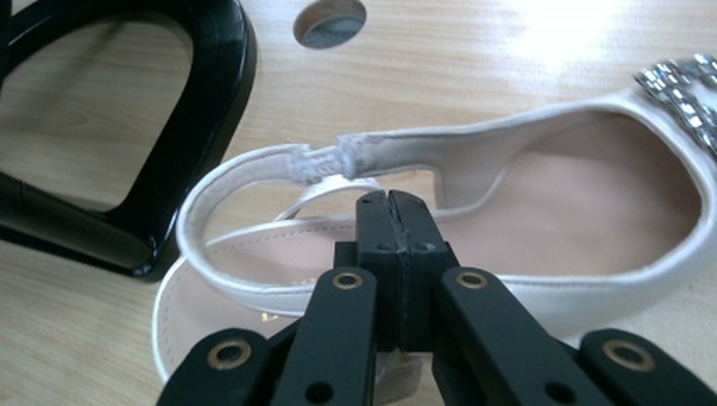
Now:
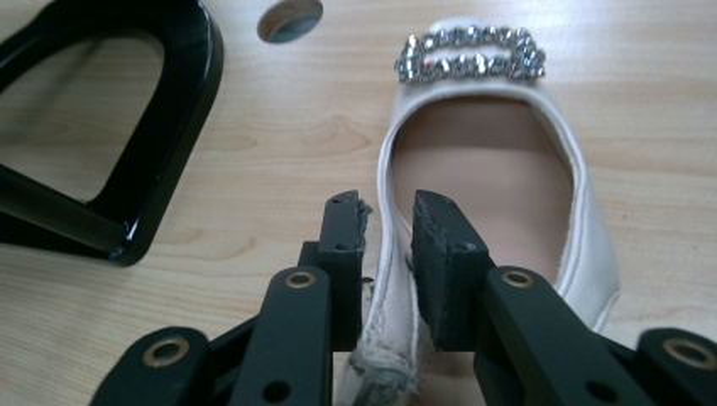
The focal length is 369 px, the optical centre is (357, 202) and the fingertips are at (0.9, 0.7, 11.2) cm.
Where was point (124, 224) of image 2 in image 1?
[150, 239]
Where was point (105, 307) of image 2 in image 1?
[128, 325]
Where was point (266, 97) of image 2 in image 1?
[302, 108]
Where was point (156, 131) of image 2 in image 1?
[185, 136]
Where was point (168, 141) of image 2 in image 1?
[198, 149]
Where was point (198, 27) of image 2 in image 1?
[231, 23]
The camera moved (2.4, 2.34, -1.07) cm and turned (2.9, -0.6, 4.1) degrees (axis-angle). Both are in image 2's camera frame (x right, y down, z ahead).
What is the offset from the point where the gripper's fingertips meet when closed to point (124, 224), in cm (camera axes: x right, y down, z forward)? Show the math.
Match in image 1: (150, 239)
Lens distortion: small
With the camera's turn undone = (150, 239) rotated by (-2.9, 0.6, -4.1) degrees = (157, 272)
Parallax in y = 272 - 224 = 48 px
Pixels from centre = 272 - 202 = 70 px
Depth = (focal length × move down - pixels from centre × move ahead) / parallax = (369 × 2.34 - 70 × (-1.07)) / 48 = (863.46 - (-74.9)) / 48 = 938.36 / 48 = 19.5 cm
Right of the camera = (x - centre x) × depth / focal length = (124 - 357) × 19.5 / 369 = -12.3 cm
Down from the camera = (y - centre y) × depth / focal length = (224 - 202) × 19.5 / 369 = 1.2 cm
Offset = (right, down, depth) - fingertips = (-12.3, 1.2, 19.5) - (0.9, 0.7, 11.2) = (-13.2, 0.5, 8.3) cm
Between the fingers? no
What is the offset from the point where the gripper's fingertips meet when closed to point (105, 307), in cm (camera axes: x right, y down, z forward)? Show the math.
Match in image 1: (128, 325)
Lens distortion: small
With the camera's turn undone = (128, 325) rotated by (-2.9, 0.6, -4.1) degrees = (139, 362)
Parallax in y = 362 - 307 = 55 px
Pixels from centre = 362 - 202 = 160 px
Depth = (focal length × move down - pixels from centre × move ahead) / parallax = (369 × 2.34 - 160 × (-1.07)) / 55 = (863.46 - (-171.2)) / 55 = 1034.66 / 55 = 18.8 cm
Right of the camera ≈ -13.0 cm
Down from the camera ≈ 5.4 cm
Offset = (right, down, depth) - fingertips = (-13.0, 5.4, 18.8) - (0.9, 0.7, 11.2) = (-13.9, 4.7, 7.6) cm
Between the fingers? no
